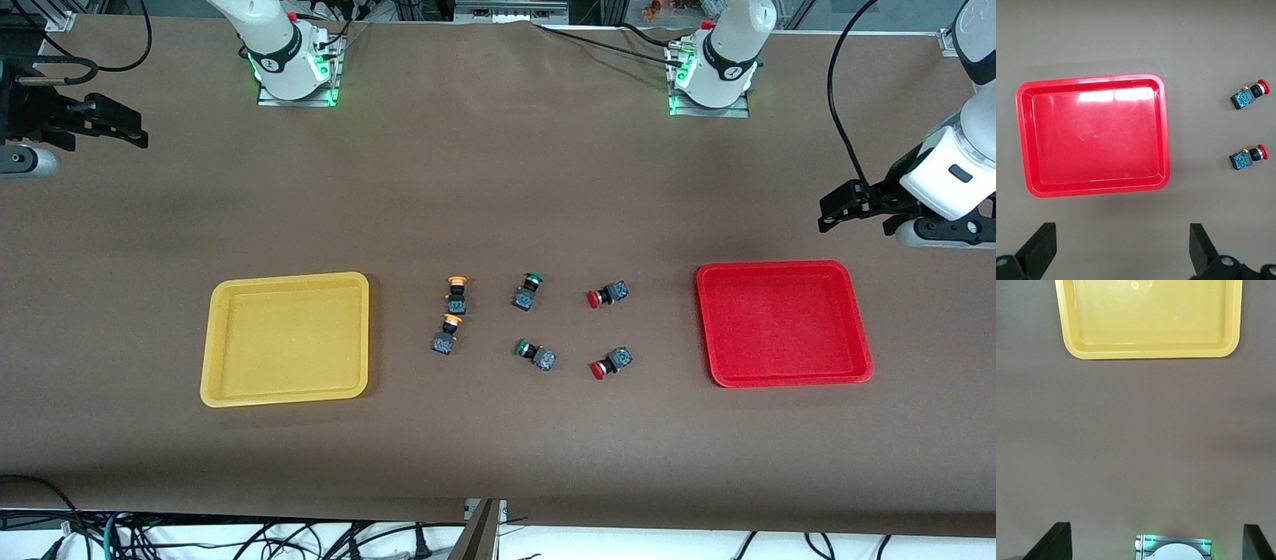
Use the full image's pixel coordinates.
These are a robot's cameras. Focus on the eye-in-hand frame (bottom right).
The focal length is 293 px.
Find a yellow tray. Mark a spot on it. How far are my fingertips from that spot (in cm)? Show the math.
Where the fingertips would meet: pixel (1160, 530), depth: about 16.4 cm
Yellow tray: pixel (1151, 298), depth: about 55.4 cm
Forward = object depth - fingertip depth = 55.4 - 16.4 = 39.0 cm
Right of the fingertips: about -4.2 cm
Down from the fingertips: about -29.8 cm
Total distance = sqrt(forward^2 + right^2 + down^2) = sqrt(39.0^2 + (-4.2)^2 + (-29.8)^2) = 49.3 cm
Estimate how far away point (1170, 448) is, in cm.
66.5
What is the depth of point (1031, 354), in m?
0.595
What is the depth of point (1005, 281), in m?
0.547
